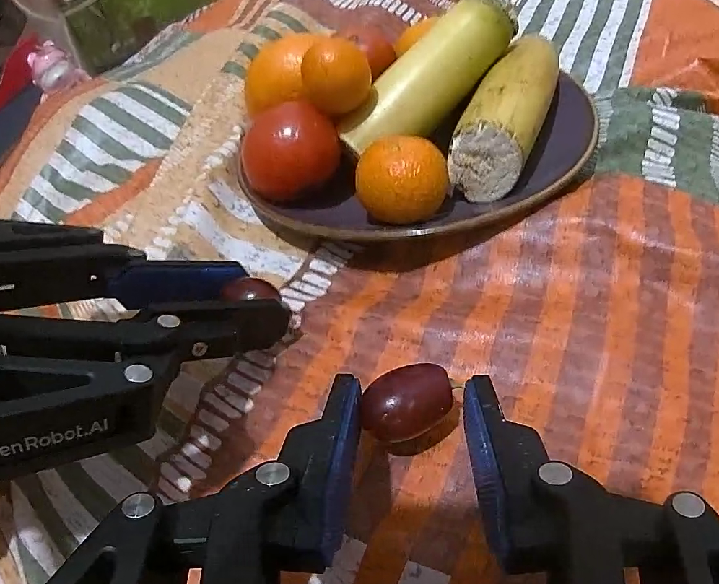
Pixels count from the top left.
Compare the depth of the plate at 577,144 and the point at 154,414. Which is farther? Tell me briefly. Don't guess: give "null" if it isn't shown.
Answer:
The plate at 577,144.
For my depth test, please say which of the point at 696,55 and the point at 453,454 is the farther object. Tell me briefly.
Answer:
The point at 696,55 is more distant.
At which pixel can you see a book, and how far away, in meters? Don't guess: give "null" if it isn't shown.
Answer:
null
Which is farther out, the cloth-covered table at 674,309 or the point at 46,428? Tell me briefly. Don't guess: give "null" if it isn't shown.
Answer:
The cloth-covered table at 674,309, it's more distant.
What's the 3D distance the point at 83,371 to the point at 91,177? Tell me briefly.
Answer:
~0.262 metres
